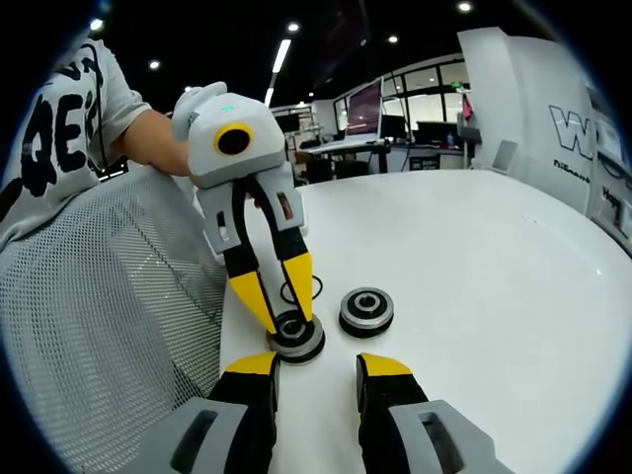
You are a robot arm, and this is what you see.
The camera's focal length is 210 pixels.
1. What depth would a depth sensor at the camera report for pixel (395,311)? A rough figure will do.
0.17 meters
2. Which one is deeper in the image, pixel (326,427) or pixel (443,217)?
Pixel (443,217)
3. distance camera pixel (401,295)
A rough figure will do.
0.18 meters
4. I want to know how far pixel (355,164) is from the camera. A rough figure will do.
2.15 meters
